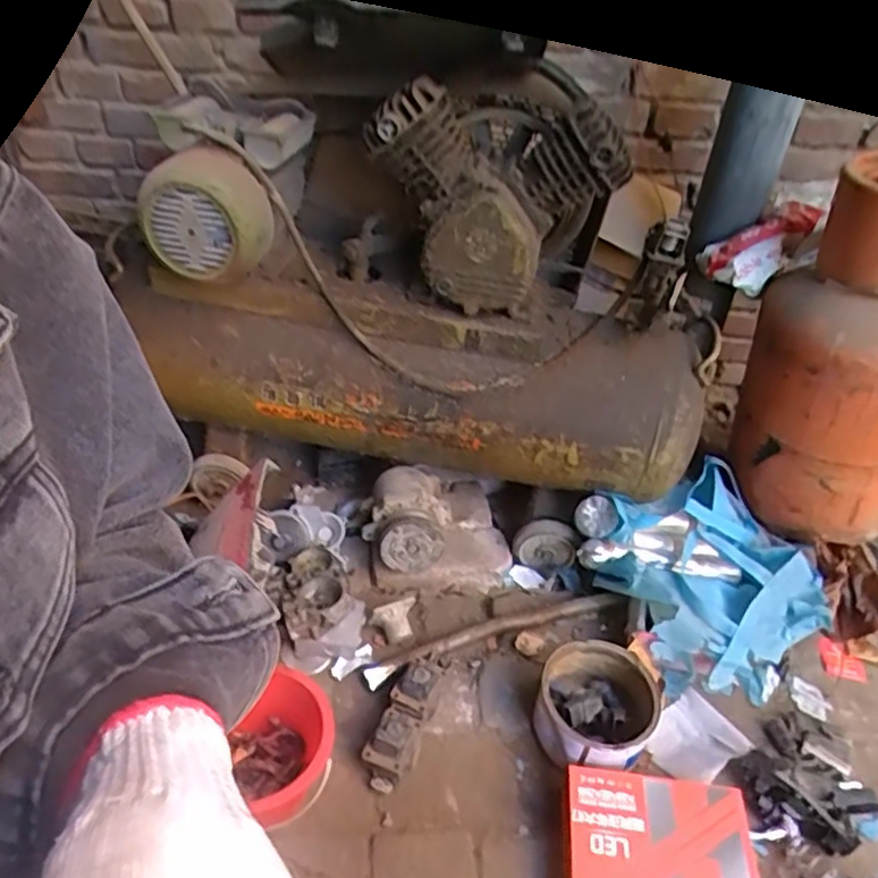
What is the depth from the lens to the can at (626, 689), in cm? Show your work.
Edge pixels: (533, 708), (661, 708)
True size parallel to the image plane ≈ 16.9 cm
Size in the image = 661 - 533 = 128 px
Focal length ≈ 710 px
Depth = focal length * true size / size in the image = 710 * 16.9 / 128 = 93.7 cm
